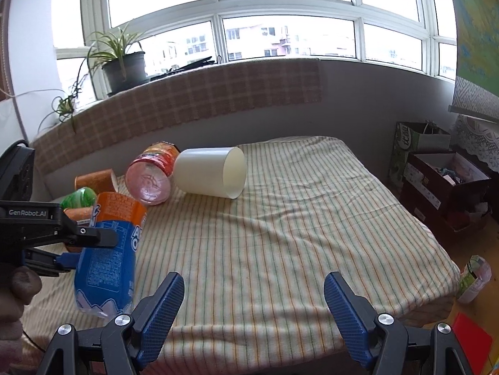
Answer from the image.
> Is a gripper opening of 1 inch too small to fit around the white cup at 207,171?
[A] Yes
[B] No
A
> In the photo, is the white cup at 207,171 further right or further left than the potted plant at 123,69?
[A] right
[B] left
A
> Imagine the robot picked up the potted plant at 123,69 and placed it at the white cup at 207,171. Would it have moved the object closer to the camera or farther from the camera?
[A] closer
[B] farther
A
